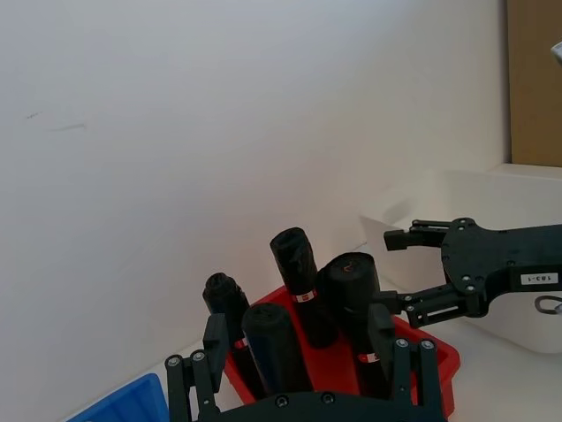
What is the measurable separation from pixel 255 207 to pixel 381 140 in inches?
10.84

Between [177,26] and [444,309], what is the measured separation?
1.466ft

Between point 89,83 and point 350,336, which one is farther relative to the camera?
point 89,83

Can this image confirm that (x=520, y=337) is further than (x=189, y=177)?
No

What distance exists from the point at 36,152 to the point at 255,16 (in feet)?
1.11

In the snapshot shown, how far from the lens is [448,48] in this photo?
68.1 centimetres

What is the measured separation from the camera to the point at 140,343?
0.50 meters

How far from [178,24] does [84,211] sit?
26.9 cm

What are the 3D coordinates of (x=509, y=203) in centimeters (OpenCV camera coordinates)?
(33.7, -1.0, 50.7)

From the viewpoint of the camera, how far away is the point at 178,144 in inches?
18.70

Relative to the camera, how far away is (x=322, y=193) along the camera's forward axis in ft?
1.98

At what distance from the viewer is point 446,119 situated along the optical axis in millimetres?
715

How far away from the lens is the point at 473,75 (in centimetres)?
72.8

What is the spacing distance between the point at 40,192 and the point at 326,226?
42.5 centimetres

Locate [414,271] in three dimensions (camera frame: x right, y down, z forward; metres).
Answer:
(0.181, 0.081, 0.469)

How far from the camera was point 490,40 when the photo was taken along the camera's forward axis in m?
0.73

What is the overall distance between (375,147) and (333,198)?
5.07 inches

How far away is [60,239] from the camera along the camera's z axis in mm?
428

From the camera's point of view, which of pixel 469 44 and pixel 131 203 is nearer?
pixel 131 203

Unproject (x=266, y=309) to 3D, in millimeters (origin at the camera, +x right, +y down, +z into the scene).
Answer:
(-12, 82, 291)

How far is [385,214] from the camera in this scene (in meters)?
0.57

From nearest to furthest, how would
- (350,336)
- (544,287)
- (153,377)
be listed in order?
(544,287)
(350,336)
(153,377)

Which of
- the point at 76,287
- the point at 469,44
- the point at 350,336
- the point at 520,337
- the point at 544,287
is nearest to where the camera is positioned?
the point at 544,287
